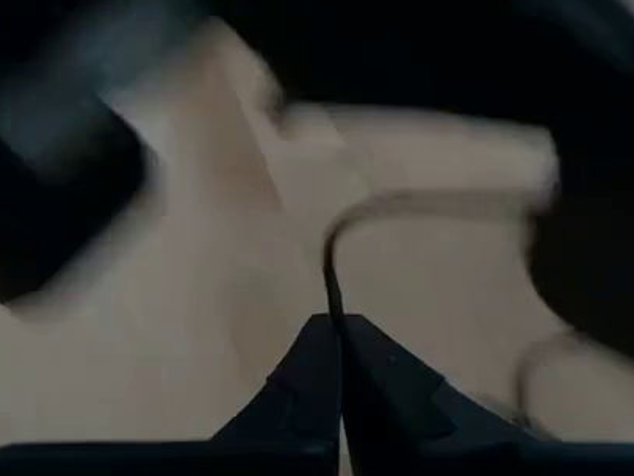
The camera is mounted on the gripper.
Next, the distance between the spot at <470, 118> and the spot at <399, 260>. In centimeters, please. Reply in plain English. The distance from the spot at <470, 118> to the spot at <399, 260> is 13.8 centimeters.
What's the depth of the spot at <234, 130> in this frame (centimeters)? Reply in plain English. The z-distance from the camera to the spot at <234, 130> is 28.3 centimeters.
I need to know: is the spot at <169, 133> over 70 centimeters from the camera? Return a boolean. false
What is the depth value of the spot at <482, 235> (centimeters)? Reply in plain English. Seen from the camera, the spot at <482, 235> lies at a depth of 24.2 centimeters.
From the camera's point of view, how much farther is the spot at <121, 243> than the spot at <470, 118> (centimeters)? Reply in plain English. Behind the spot at <470, 118>, at a greater camera distance, sits the spot at <121, 243>, by 14.4 centimeters.
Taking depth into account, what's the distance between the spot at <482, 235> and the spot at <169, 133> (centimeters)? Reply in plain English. As the crow flies, the spot at <482, 235> to the spot at <169, 133> is 17.6 centimeters.
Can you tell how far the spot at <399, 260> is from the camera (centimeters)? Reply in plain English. The camera sees the spot at <399, 260> at a depth of 23.6 centimeters.
